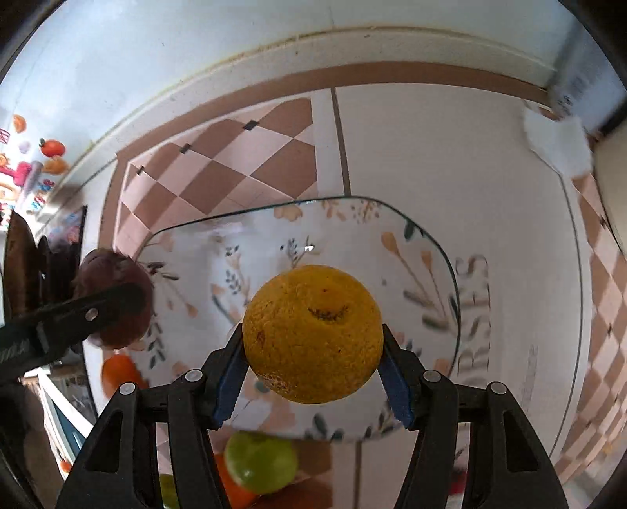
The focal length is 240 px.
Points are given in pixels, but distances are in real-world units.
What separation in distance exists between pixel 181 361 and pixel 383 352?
18.1 centimetres

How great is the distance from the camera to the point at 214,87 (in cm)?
20.1

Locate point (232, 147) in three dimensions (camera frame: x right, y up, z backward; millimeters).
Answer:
(-77, 115, -206)

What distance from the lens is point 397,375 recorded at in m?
0.075

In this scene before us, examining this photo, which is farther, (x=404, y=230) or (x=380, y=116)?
(x=380, y=116)

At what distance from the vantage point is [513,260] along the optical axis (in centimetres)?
14.0

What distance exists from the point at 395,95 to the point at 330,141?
0.085 meters

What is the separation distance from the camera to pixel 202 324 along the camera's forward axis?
184 mm

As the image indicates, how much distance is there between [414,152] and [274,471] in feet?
0.860

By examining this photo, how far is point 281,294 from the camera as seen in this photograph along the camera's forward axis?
0.086 metres

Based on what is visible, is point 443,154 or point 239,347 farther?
point 443,154

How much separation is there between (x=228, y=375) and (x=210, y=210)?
0.168 metres

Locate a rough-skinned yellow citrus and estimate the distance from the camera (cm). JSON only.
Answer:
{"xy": [312, 333], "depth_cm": 7.7}

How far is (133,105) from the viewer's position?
0.643ft

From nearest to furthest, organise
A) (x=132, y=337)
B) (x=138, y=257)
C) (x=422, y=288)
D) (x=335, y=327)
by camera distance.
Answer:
(x=335, y=327)
(x=132, y=337)
(x=422, y=288)
(x=138, y=257)

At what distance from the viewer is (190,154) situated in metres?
0.220

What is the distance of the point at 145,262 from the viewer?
0.618ft

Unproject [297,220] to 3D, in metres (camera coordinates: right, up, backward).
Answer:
(-0.010, 0.031, -0.159)
